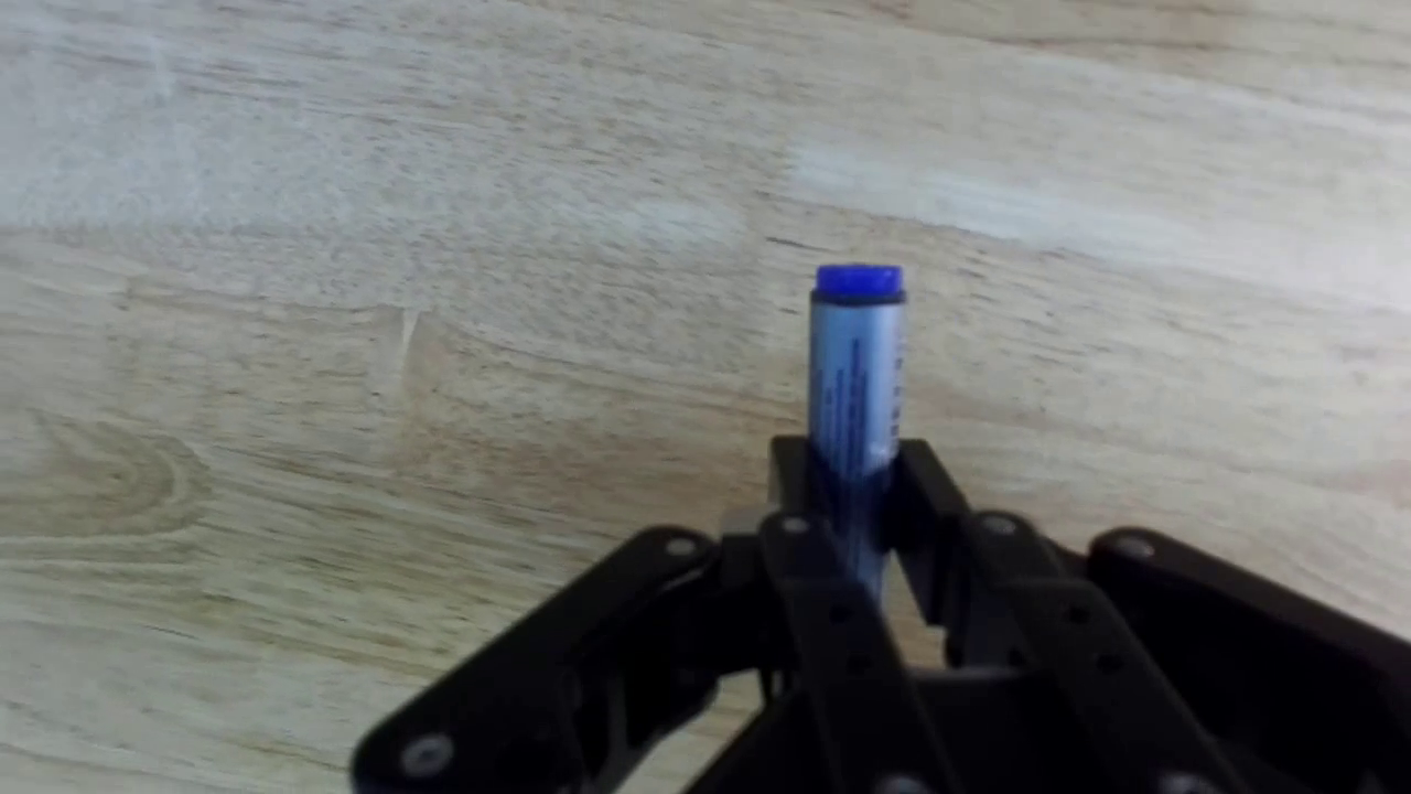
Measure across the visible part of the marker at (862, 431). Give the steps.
Physical size ≈ 1.8 cm
Edge pixels: (808, 428), (897, 433)
Size in the image = √((897 − 808)² + (433 − 428)²) = 89 px
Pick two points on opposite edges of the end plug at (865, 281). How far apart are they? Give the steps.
Physical size ≈ 1.7 cm
Edge pixels: (816, 281), (903, 281)
Size in the image = 903 − 816 = 87 px
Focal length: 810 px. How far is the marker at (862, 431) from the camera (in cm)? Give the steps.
Distance = focal length × physical size ÷ size in the image = 810 × 1.8 ÷ 89 = 16.4 cm
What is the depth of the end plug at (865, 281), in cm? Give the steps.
Distance = focal length × physical size ÷ size in the image = 810 × 1.7 ÷ 87 = 15.8 cm
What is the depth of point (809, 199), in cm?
22.8
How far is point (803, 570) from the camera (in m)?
0.116
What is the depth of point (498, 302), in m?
0.234
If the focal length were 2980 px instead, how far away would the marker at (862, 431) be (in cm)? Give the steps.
Distance = focal length × physical size ÷ size in the image = 2980 × 1.8 ÷ 89 = 60.3 cm
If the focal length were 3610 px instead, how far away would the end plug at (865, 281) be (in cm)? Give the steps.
Distance = focal length × physical size ÷ size in the image = 3610 × 1.7 ÷ 87 = 70.5 cm
